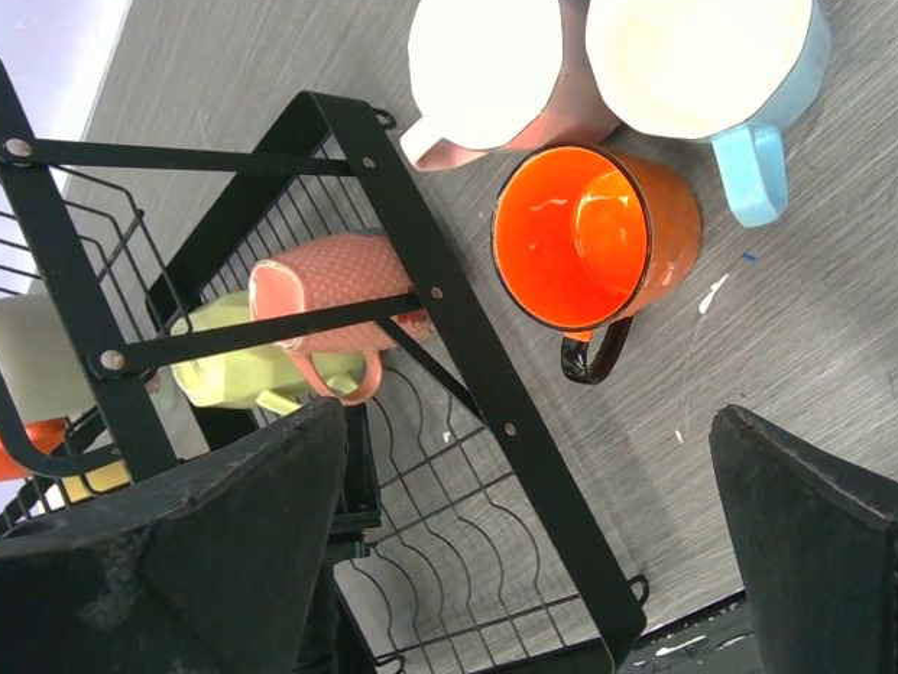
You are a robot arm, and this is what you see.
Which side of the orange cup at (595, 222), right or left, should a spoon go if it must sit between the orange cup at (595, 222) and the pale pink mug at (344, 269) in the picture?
left
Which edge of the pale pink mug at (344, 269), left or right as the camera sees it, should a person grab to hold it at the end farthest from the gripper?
left
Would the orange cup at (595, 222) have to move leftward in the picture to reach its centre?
yes
